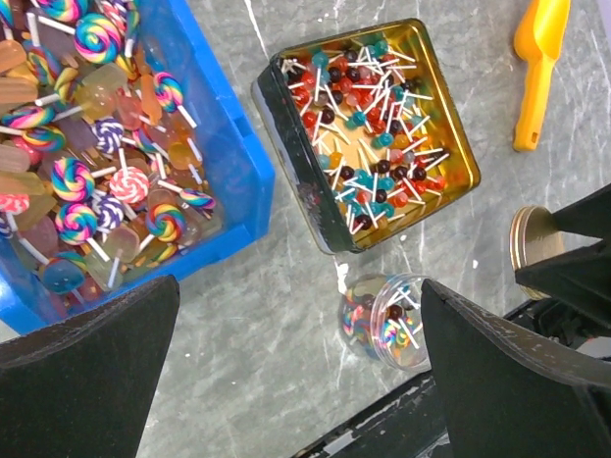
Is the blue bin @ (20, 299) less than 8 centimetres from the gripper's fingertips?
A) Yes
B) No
B)
